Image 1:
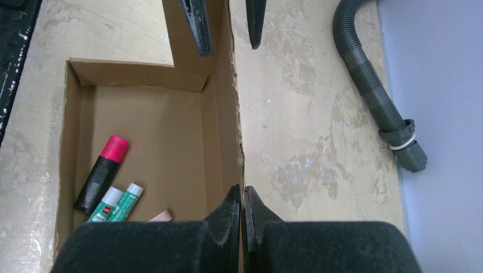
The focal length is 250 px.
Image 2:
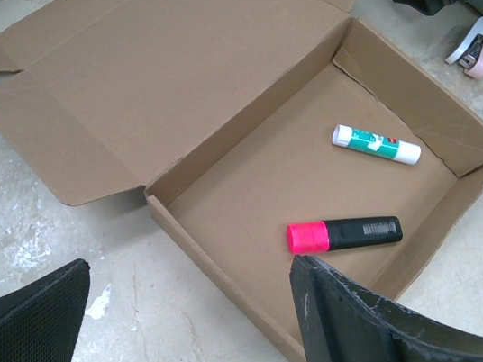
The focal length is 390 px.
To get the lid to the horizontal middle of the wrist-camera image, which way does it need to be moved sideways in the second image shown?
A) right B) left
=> A
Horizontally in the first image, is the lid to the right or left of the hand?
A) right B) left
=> B
